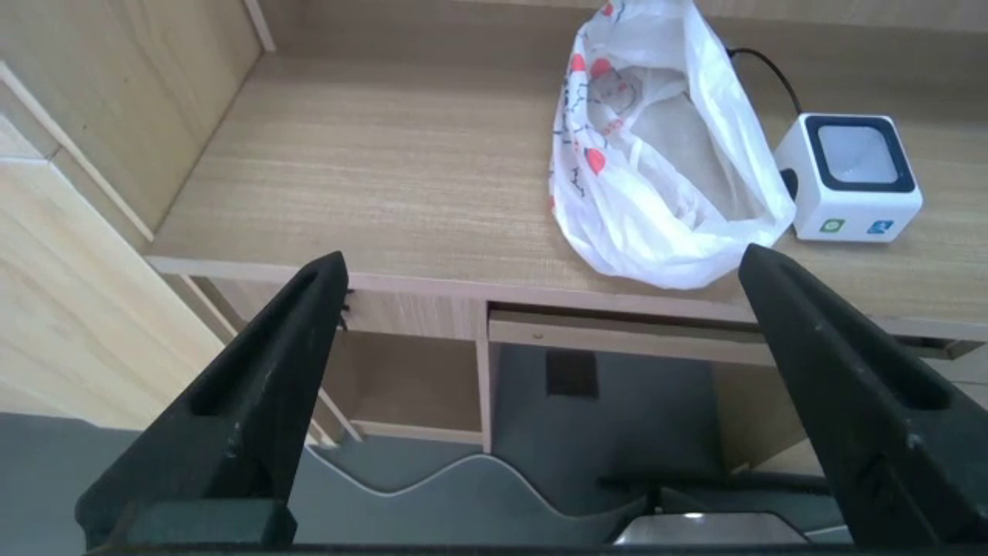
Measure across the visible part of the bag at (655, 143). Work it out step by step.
Real span ≈ 20.4 cm
Edge pixels: (551, 193), (748, 100)
Span in the image = √((748 - 551)² + (193 - 100)²) = 218 px
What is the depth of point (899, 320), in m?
0.447
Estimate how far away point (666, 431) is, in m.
1.095
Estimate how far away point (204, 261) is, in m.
0.460
